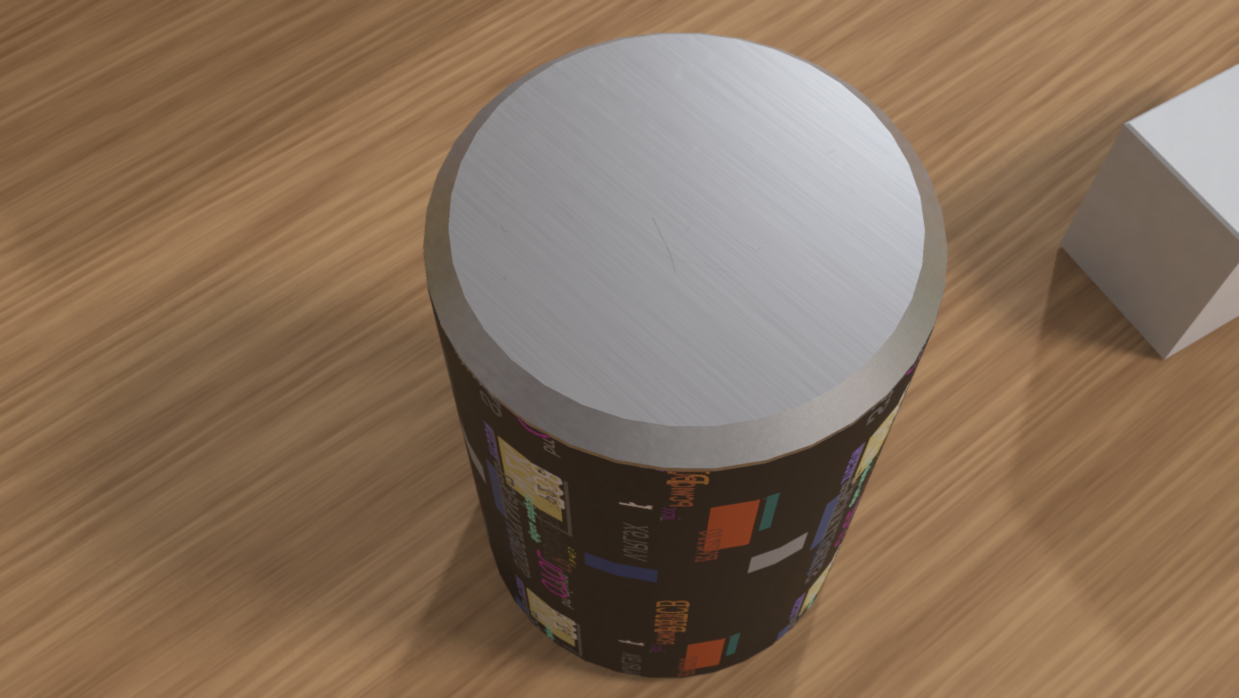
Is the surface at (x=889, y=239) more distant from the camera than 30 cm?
no

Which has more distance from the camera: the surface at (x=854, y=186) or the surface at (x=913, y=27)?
the surface at (x=913, y=27)

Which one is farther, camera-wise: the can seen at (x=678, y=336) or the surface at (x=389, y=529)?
the surface at (x=389, y=529)

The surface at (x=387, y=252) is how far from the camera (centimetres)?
30.7 cm

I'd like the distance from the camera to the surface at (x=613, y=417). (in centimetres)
16.4 cm

